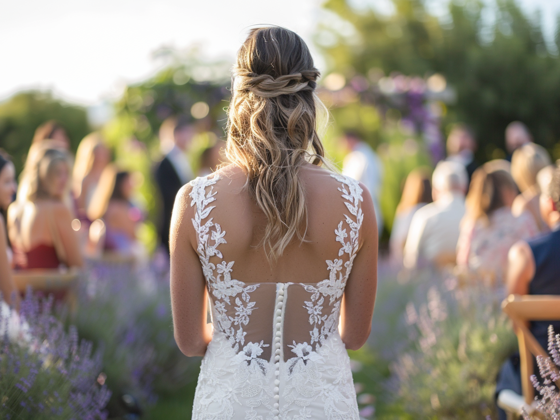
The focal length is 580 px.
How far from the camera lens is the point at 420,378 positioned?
12.8 feet

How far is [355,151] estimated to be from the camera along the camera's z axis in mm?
7559

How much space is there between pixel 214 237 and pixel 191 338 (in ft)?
1.27

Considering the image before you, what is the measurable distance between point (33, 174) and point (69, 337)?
174 centimetres

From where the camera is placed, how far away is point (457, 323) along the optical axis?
3.94 meters

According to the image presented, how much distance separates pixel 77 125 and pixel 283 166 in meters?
15.1

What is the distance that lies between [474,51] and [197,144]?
7.47 m

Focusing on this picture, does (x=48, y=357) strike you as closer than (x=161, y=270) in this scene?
Yes

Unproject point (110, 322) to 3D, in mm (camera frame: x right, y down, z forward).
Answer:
(-1108, 735, 3804)

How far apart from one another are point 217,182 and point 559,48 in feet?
45.6

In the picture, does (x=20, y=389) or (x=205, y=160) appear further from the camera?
(x=205, y=160)

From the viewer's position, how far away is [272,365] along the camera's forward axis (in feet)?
6.03

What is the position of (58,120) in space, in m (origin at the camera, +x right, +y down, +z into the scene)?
(-5.75, -2.33, 15.09)

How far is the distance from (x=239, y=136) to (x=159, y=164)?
17.2 feet

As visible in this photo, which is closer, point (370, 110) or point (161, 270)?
point (161, 270)

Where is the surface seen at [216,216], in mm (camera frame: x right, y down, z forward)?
(-191, 19, 1750)

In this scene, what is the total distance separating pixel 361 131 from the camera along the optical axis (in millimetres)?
11524

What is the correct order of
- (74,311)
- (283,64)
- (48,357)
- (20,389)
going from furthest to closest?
(74,311) → (48,357) → (20,389) → (283,64)

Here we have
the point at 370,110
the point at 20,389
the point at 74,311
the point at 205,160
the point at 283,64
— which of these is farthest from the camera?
the point at 370,110

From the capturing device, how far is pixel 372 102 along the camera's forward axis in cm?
1053

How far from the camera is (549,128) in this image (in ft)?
41.1

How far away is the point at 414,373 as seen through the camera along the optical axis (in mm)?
3950

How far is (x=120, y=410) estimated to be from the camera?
353 centimetres
